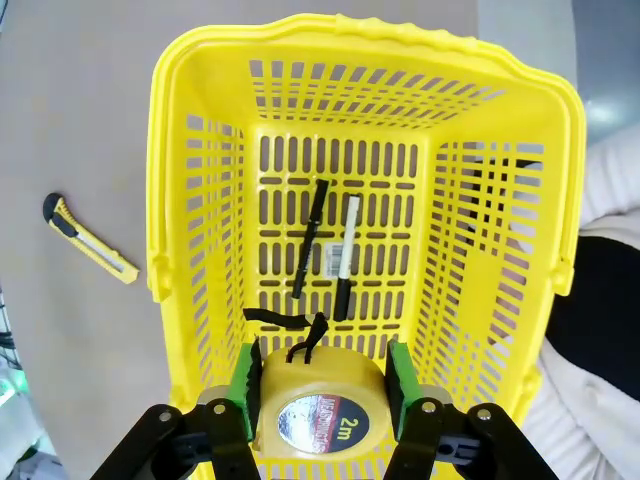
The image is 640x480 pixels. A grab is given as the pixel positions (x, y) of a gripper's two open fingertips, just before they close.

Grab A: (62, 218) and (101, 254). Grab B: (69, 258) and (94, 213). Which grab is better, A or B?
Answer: B

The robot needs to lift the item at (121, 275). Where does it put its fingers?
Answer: [[78, 254], [96, 224]]

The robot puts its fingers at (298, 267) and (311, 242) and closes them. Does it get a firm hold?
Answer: No

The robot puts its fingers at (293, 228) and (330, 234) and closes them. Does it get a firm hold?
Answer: Yes

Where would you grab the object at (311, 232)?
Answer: [[293, 233], [325, 241]]

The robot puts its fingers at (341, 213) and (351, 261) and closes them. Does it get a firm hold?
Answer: No

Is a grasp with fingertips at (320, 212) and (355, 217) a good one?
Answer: No

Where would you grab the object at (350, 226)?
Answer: [[328, 258], [362, 261]]

